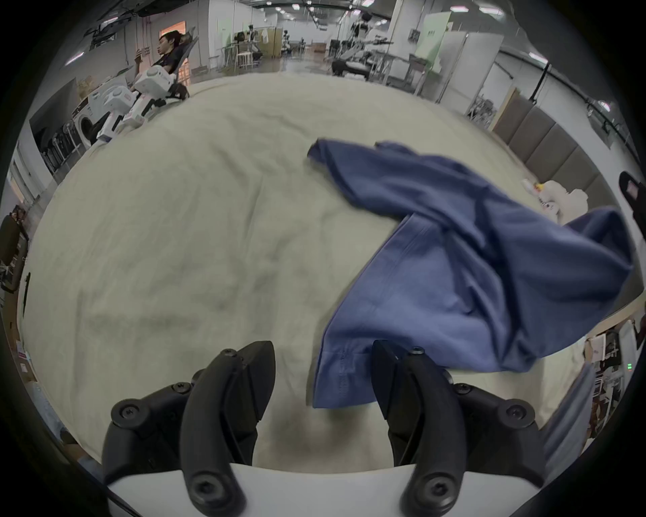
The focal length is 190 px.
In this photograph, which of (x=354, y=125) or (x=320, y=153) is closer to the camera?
(x=320, y=153)

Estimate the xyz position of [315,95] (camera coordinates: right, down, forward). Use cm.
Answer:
(-1.8, -39.0, 34.6)

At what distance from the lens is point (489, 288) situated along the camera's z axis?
5.48 inches

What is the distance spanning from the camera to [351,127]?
0.873ft

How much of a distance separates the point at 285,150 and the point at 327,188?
0.085 m

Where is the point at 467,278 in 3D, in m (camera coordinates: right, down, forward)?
(0.151, 0.020, 0.163)

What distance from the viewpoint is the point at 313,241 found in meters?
0.149

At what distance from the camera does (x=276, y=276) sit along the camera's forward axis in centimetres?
13.2

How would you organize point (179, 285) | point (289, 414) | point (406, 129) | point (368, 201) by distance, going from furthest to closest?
point (406, 129)
point (368, 201)
point (179, 285)
point (289, 414)

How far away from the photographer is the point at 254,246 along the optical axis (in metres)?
0.141

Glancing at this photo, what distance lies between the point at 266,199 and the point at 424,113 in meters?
0.606

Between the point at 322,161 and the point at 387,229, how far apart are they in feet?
0.341

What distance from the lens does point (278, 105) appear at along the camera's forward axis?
29.0cm

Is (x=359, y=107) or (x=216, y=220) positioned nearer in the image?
(x=216, y=220)

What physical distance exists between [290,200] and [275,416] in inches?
6.69

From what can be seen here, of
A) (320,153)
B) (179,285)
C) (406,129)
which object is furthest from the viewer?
(406,129)

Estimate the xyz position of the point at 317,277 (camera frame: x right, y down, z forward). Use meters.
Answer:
(-0.004, 0.013, 0.136)

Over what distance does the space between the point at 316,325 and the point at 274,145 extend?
0.216 metres

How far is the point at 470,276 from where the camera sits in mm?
161

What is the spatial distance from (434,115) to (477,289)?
643mm

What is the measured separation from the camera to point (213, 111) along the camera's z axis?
0.273 meters

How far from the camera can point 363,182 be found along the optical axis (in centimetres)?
17.7

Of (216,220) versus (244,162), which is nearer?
(216,220)
